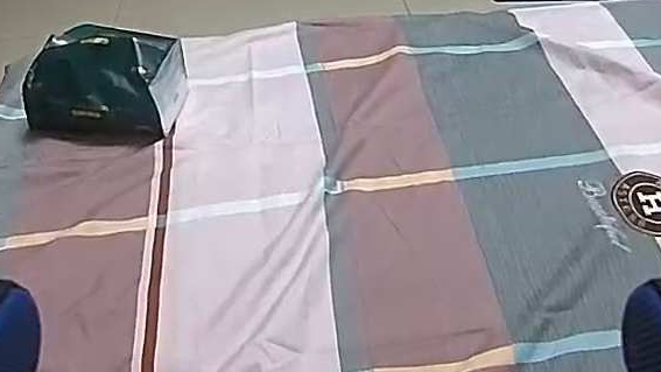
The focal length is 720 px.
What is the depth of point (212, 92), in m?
0.77
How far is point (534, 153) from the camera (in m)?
0.67
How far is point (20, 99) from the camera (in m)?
0.76
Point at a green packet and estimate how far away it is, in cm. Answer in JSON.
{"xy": [95, 81], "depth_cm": 69.3}
